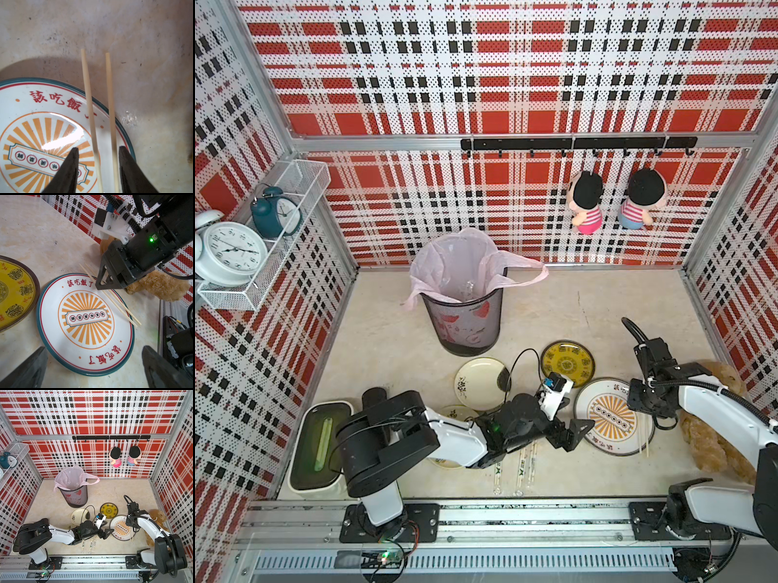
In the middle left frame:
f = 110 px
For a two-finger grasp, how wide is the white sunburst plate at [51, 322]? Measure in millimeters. Roughly 179 mm
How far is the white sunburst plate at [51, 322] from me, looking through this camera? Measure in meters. Roughly 0.182 m
